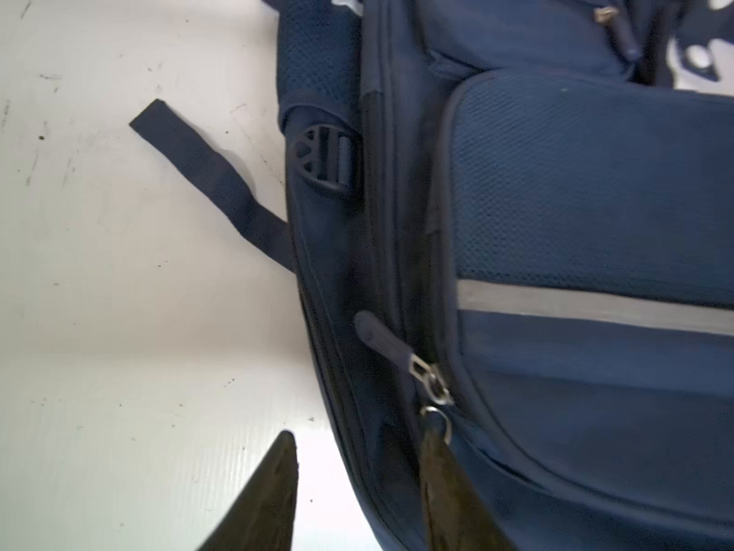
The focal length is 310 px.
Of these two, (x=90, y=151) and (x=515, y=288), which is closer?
(x=515, y=288)

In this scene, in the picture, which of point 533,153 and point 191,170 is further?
point 191,170

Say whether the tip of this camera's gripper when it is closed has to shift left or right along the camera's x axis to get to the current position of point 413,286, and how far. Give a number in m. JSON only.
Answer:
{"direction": "right", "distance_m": 0.020}

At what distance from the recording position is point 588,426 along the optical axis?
9.6cm

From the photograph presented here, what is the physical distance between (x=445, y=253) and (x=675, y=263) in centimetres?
8.8

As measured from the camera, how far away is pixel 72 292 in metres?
0.179

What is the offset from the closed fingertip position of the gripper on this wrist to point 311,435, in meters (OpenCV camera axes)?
(-0.032, 0.042, 0.095)

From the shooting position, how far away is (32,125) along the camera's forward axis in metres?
0.185

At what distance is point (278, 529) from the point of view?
2.92 inches

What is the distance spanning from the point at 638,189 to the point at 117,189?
0.272 m

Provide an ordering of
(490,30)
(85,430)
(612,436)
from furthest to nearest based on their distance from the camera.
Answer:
(85,430) → (490,30) → (612,436)

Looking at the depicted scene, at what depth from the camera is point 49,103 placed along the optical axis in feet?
0.616

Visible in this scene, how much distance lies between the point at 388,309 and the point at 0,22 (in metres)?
0.297

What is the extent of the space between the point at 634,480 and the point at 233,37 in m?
0.294

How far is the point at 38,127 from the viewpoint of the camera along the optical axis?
18.5cm

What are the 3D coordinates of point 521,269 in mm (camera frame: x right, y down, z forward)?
(54, -2, 108)

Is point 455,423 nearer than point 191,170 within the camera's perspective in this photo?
Yes

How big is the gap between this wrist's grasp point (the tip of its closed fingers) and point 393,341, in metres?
0.035

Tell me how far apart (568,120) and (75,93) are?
28.0 centimetres

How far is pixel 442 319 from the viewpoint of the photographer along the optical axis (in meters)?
0.103

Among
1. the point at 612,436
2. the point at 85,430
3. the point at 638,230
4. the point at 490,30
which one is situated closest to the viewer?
the point at 612,436

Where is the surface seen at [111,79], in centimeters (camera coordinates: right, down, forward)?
(-16.5, -11.8, 19.5)

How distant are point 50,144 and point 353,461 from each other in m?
0.247

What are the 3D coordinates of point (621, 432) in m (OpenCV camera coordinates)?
(0.078, 0.045, 0.096)

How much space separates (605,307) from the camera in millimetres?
106

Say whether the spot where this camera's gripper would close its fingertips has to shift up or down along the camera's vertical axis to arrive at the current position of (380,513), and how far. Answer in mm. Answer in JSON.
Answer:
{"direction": "down", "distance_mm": 31}

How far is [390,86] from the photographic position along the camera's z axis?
5.53 inches
